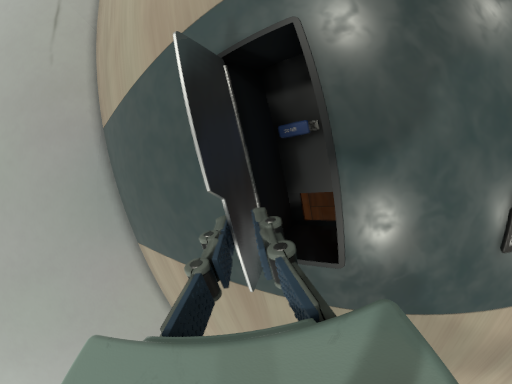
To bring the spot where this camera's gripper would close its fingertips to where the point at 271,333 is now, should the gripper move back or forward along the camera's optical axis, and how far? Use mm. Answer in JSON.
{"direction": "back", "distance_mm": 123}

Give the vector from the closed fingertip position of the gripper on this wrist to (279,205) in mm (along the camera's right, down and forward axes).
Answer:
(44, -15, 118)

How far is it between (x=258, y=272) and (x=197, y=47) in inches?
9.00

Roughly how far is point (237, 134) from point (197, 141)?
0.080 metres

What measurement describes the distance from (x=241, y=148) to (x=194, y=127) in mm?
85

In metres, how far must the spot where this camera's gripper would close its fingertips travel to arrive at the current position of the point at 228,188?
0.040

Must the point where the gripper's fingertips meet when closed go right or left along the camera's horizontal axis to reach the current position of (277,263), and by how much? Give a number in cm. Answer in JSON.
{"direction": "right", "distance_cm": 2.1}

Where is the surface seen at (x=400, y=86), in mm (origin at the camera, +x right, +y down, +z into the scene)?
(112, -81, 113)

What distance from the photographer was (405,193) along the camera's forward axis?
0.138 meters

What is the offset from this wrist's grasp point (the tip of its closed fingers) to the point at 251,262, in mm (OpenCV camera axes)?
(6, 35, 25)

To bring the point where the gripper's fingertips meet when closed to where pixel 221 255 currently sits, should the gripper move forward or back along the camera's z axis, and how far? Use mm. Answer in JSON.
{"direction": "back", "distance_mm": 44}

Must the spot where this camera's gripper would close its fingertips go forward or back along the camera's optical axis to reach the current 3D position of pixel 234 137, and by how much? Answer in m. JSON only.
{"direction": "forward", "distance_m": 0.030}

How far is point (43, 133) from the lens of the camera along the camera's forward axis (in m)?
0.338

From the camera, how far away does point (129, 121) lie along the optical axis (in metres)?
0.365

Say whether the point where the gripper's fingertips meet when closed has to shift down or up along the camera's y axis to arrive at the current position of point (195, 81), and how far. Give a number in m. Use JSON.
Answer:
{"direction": "up", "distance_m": 0.120}

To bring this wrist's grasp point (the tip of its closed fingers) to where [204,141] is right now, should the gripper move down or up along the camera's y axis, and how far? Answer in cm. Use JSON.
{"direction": "up", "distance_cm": 7.1}

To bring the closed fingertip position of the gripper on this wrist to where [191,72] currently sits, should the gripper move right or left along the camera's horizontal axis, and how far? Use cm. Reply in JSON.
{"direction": "left", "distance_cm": 3.9}

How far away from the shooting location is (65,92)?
0.378 meters

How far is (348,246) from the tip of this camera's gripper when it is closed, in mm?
107

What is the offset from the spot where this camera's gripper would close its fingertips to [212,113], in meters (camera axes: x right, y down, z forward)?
(-0.026, -0.100, -0.009)
